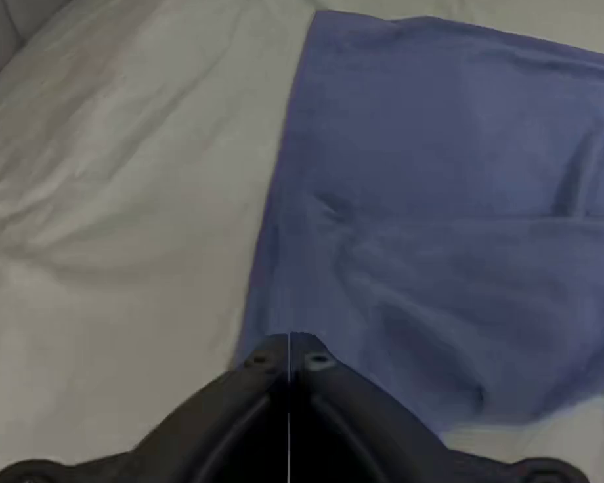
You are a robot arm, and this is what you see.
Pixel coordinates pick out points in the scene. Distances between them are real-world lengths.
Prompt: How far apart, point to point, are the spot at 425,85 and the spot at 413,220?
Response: about 0.132 m

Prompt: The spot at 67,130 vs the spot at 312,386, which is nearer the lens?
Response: the spot at 312,386

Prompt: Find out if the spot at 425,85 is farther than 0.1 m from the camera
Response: yes

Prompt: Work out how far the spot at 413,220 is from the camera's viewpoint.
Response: about 0.221 m

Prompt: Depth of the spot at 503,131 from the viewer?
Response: about 0.252 m

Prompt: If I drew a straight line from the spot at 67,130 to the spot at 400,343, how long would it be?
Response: about 0.305 m

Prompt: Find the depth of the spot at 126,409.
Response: about 0.173 m

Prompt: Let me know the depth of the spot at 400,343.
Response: about 0.186 m

